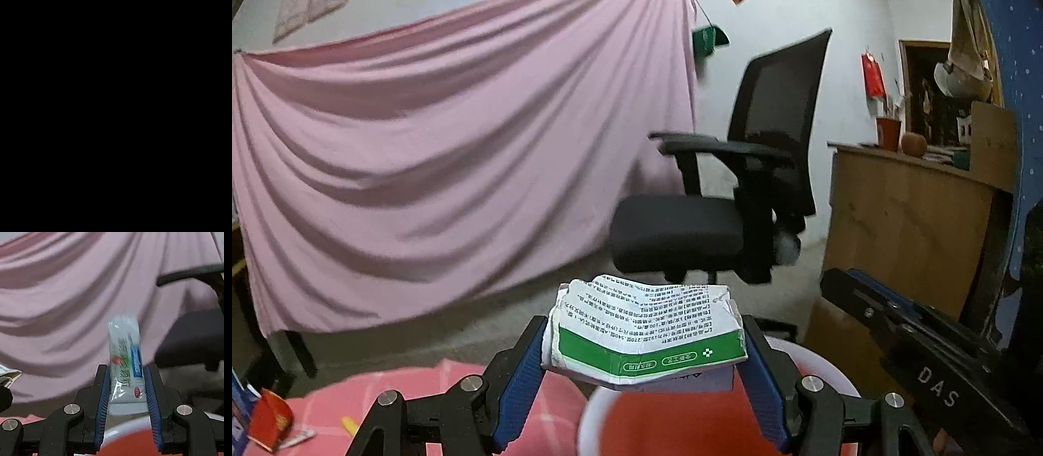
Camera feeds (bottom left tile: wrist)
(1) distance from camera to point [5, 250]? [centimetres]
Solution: About 98.2 centimetres.
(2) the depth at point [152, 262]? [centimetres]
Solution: About 95.8 centimetres.
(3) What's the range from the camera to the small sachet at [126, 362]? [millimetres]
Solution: About 124 millimetres.
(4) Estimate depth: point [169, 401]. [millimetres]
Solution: About 86 millimetres.
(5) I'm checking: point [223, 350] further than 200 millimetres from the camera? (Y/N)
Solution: Y.
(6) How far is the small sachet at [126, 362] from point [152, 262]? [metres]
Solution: About 0.954 metres.
